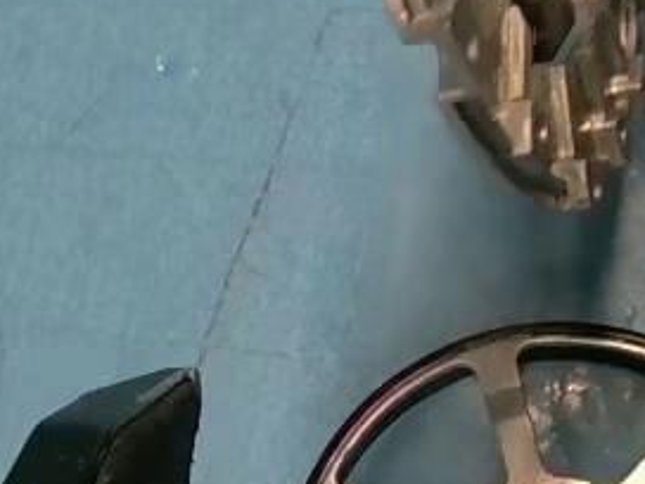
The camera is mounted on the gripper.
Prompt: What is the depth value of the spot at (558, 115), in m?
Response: about 0.105 m

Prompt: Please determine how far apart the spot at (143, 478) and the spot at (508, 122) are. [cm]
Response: about 4.7 cm

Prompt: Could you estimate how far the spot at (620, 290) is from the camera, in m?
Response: about 0.165 m

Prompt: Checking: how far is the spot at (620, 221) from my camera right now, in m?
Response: about 0.167 m

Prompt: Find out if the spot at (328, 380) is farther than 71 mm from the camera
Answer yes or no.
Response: yes

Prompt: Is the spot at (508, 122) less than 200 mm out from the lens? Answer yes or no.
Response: yes

